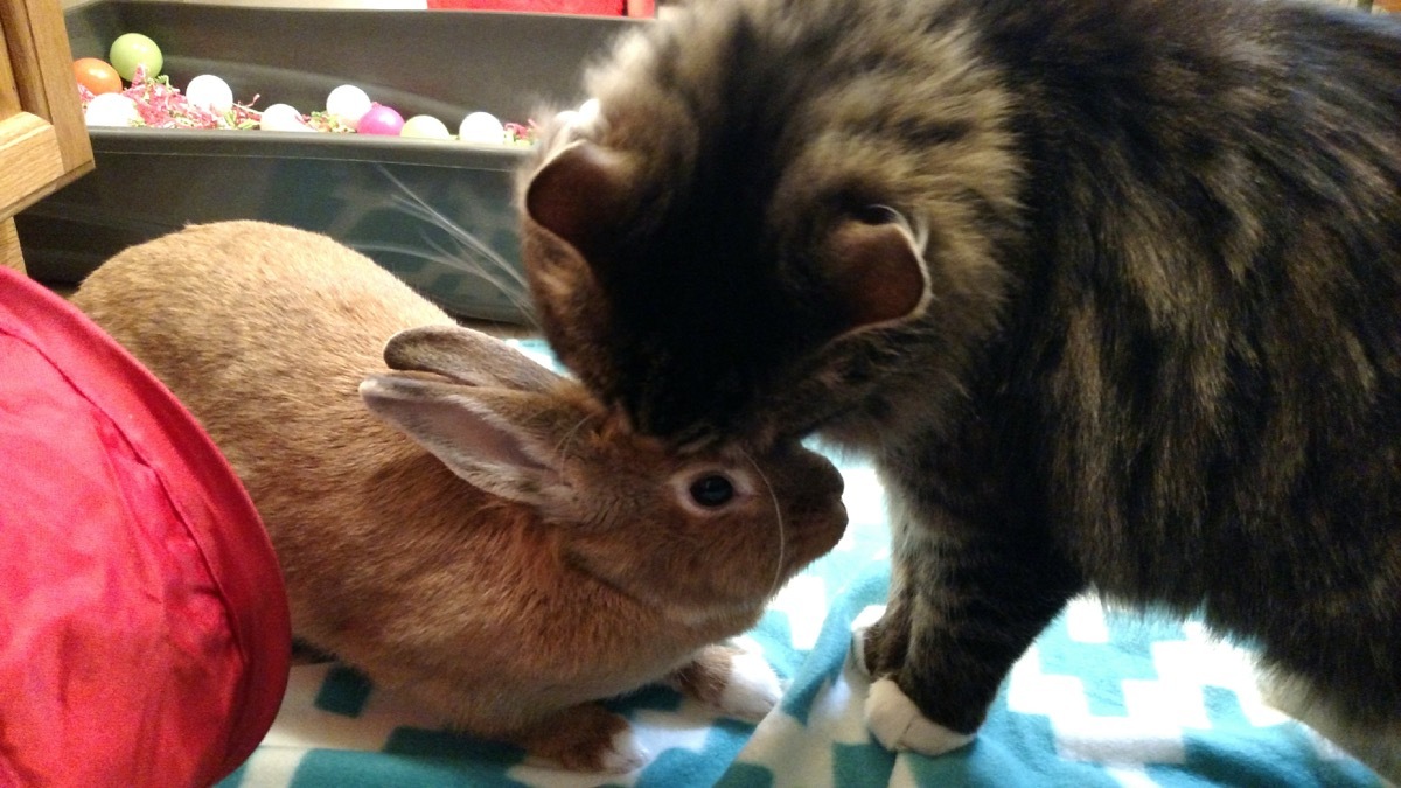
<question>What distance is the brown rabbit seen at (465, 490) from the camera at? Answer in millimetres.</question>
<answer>approximately 645 millimetres</answer>
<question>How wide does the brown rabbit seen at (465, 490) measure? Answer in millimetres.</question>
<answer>approximately 141 millimetres</answer>
